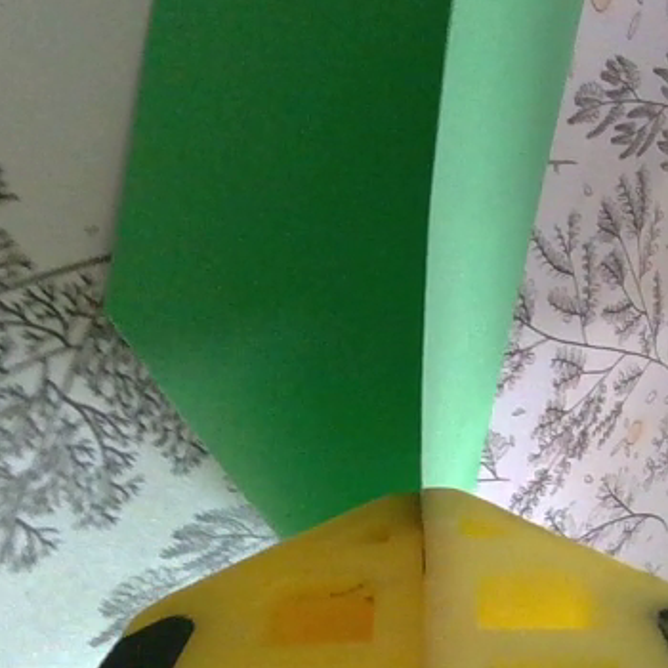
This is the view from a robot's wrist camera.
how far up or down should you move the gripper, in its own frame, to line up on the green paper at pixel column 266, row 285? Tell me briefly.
Go 0.026 m up.
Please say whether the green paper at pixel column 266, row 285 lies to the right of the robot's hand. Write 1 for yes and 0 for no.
0
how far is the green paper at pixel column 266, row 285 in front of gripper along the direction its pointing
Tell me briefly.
0.016 m along the approach axis.
